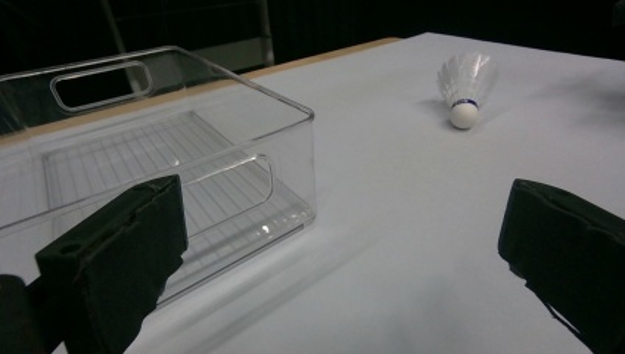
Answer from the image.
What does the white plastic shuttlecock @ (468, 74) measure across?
Around 5.4 cm across.
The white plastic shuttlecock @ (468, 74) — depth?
About 32.7 cm.
